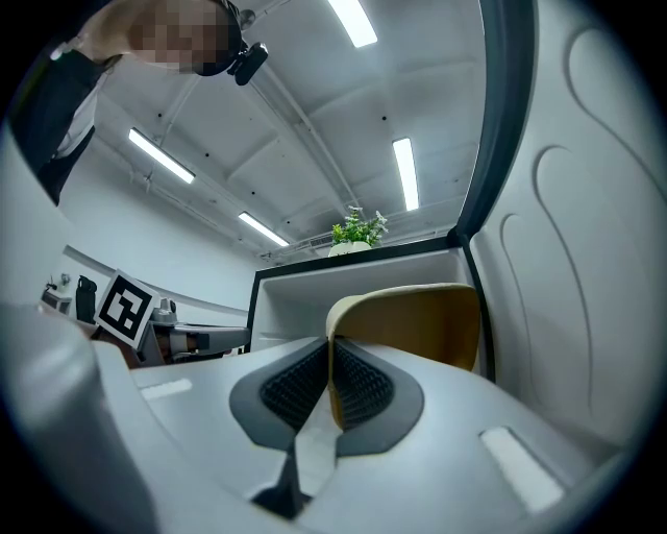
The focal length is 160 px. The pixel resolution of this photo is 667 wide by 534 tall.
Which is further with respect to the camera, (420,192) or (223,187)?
(420,192)

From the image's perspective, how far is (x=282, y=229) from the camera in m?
3.635

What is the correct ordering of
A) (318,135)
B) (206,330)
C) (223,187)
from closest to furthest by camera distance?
1. (206,330)
2. (318,135)
3. (223,187)

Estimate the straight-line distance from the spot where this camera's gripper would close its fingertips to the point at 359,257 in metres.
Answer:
0.166

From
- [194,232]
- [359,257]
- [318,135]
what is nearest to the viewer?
[359,257]

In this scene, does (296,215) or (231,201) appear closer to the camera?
(231,201)

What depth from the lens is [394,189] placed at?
2.823m

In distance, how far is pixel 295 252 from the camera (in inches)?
162.70

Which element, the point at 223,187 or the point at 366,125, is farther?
the point at 223,187

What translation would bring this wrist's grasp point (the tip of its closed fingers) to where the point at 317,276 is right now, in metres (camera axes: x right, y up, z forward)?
(-0.023, 0.028, 0.177)

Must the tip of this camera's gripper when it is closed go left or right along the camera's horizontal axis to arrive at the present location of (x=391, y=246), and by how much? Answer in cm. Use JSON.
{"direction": "right", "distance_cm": 9.6}

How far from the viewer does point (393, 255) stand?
0.755 ft

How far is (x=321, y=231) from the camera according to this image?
3862 millimetres

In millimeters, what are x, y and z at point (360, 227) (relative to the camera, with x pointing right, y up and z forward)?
(66, 89, 387)

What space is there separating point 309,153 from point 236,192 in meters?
1.557

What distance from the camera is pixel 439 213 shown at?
9.250 feet

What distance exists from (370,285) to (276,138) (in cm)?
252.8

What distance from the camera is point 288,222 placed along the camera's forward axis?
11.757ft

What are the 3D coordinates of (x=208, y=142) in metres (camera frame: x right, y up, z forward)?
(-1.960, 1.897, 1.710)

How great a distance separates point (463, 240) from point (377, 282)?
0.168 meters

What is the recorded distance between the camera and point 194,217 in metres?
2.759

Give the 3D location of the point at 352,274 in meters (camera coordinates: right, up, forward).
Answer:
(0.033, -0.020, 0.270)

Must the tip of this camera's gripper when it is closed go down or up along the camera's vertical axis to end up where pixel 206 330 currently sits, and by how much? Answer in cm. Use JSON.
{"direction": "down", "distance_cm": 2.6}

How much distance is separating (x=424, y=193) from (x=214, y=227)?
471.9 cm

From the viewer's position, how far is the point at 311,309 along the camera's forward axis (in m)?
0.470

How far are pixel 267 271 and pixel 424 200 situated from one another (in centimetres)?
368.8

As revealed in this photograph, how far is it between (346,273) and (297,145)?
2.341m
